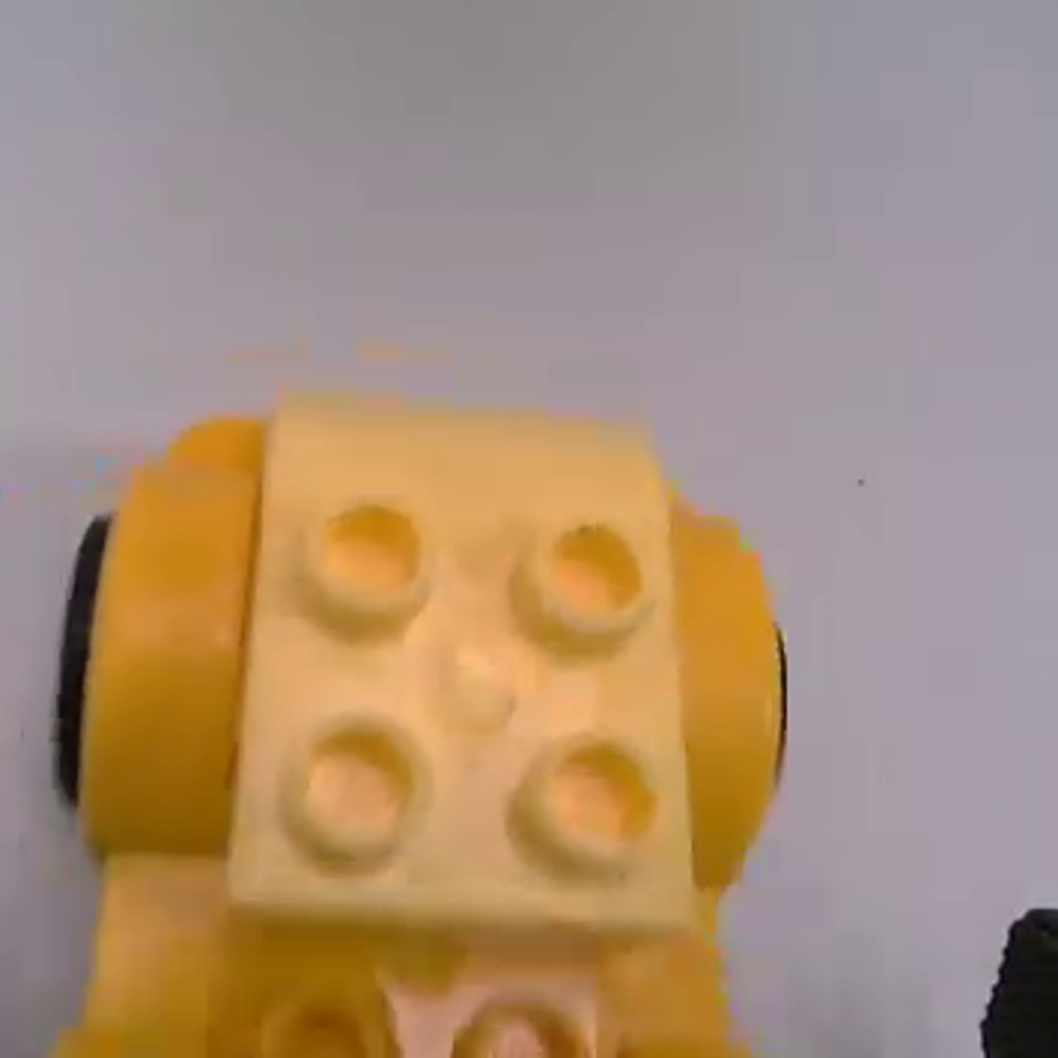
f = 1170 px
If the picture stays fixed, which way must the frame move to put the curved yellow block at (725, 627) in the centre, left or right?
right
To move the view from the curved yellow block at (725, 627) over to the light yellow block at (460, 713), should the frame pan right or left?
left
